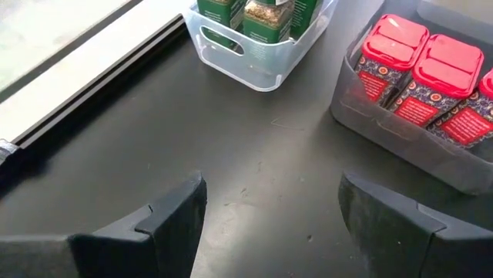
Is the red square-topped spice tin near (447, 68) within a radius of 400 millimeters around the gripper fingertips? Yes.
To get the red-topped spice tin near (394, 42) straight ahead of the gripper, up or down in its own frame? Up.
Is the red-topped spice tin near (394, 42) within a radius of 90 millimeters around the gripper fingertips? No.
